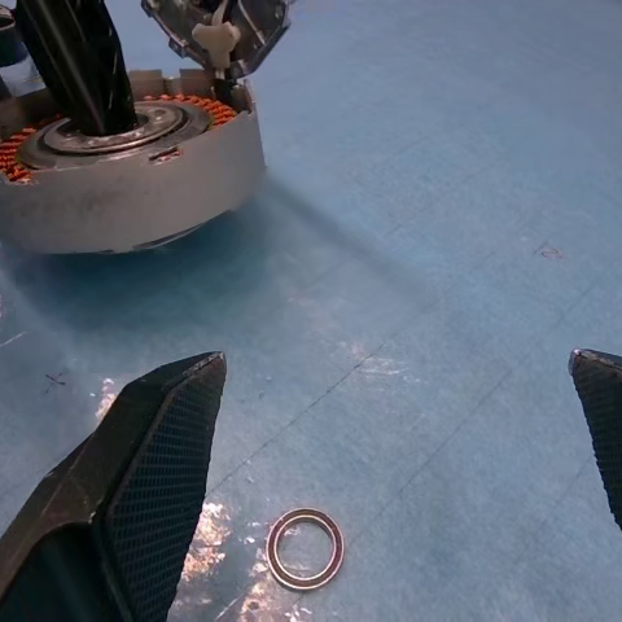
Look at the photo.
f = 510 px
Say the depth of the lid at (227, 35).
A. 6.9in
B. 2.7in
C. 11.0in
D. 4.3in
A
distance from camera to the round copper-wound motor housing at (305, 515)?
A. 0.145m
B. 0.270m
A
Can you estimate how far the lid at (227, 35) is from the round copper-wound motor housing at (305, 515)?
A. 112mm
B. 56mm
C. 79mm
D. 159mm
D
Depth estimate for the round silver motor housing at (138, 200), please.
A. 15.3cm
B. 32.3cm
A
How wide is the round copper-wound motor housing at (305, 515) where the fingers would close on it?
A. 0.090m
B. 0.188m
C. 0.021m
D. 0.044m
C
